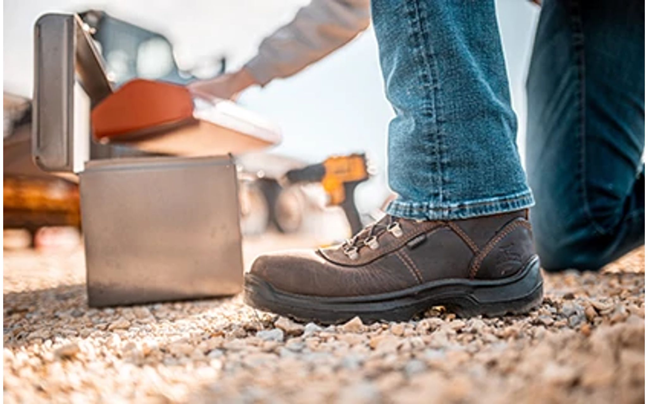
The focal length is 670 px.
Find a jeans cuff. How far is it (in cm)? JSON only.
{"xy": [459, 207], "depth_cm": 66.5}
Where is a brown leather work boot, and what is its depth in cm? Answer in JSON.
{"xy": [406, 273], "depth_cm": 68.0}
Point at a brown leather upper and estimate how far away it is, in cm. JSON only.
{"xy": [406, 257], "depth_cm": 68.1}
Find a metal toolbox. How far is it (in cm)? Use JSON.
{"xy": [133, 187], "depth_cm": 89.3}
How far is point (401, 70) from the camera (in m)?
0.673
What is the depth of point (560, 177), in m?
1.043
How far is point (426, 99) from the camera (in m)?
0.658
